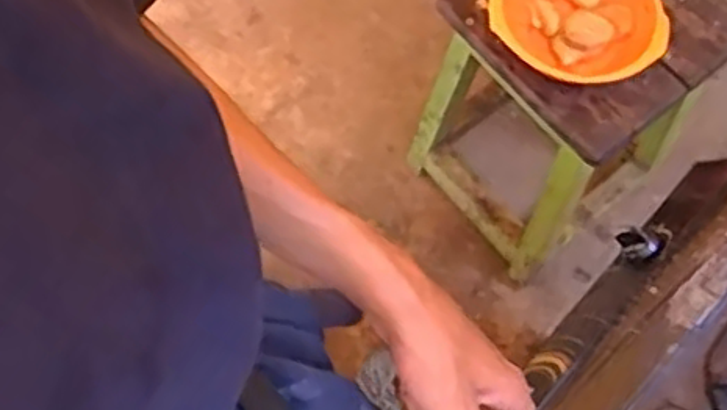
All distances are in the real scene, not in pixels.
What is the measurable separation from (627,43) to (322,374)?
2.475 feet

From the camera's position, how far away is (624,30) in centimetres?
113.5

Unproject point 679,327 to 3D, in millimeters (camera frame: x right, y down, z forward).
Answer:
(289, 112, 842)

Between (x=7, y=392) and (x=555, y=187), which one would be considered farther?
(x=555, y=187)

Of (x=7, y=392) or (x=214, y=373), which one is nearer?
(x=7, y=392)

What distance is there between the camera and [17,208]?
284 mm

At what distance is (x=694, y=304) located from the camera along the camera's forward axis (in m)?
0.846

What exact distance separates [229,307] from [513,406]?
0.235m

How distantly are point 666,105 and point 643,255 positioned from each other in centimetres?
29.6

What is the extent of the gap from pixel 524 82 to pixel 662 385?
429mm

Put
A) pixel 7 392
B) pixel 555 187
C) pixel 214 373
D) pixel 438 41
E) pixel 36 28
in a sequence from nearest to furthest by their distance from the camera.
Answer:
pixel 36 28 → pixel 7 392 → pixel 214 373 → pixel 555 187 → pixel 438 41

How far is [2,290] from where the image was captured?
0.945 ft

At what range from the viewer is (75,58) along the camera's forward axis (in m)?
0.284

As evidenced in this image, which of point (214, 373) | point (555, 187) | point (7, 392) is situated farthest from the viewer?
point (555, 187)

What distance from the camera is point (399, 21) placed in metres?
1.695

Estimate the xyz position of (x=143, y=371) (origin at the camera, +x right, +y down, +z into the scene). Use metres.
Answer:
(-0.086, 0.065, 0.359)

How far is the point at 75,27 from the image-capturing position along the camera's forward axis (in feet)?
0.920

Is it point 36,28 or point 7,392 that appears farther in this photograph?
point 7,392

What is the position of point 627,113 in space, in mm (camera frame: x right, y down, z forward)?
(319, -110, 1105)

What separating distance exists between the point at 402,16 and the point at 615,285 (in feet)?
3.005

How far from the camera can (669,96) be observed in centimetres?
112.2

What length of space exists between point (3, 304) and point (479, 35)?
910 mm

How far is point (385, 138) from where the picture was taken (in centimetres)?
164.8
